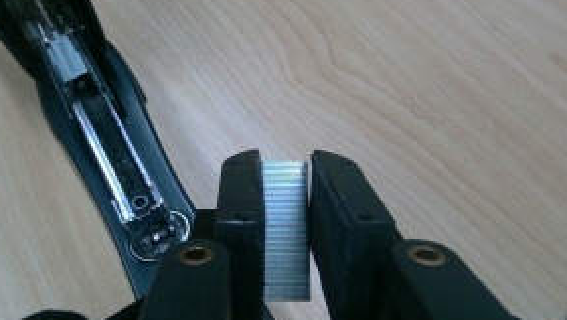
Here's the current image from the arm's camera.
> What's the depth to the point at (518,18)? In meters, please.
about 0.278 m
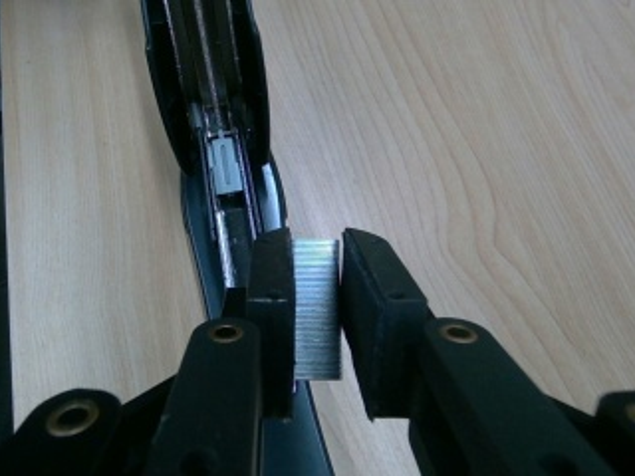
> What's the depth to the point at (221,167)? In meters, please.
about 0.193 m
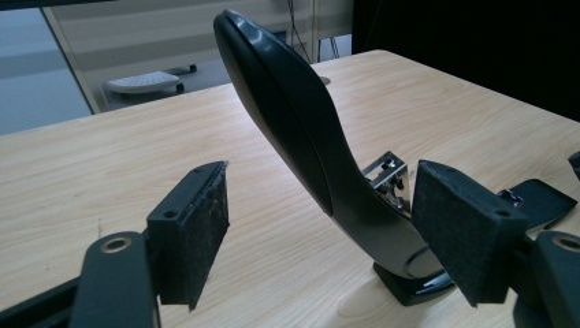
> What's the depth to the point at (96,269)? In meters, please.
about 0.059 m
